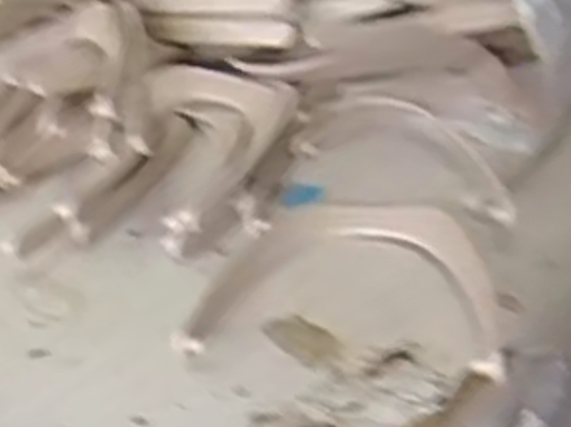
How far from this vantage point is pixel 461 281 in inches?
25.38

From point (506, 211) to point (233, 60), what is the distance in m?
0.255

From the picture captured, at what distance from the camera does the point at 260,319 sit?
0.614 metres

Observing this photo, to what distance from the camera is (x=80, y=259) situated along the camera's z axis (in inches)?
25.59

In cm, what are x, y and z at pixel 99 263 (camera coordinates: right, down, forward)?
(-11.2, 3.1, 64.8)

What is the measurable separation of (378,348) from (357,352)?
0.011 metres

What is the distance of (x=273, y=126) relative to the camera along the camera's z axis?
78.2 centimetres

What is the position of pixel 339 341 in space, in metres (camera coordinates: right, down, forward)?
(0.028, 0.070, 0.599)

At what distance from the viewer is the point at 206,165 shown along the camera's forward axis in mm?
794

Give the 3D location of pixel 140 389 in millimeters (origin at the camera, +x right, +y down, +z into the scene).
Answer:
(-74, 90, 545)

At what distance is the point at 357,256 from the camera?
0.674 metres

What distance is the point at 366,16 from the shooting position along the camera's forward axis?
0.863 meters

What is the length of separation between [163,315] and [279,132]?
0.720 feet

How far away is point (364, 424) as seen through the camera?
534 mm

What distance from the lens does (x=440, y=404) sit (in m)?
0.555

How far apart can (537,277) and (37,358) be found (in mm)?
296
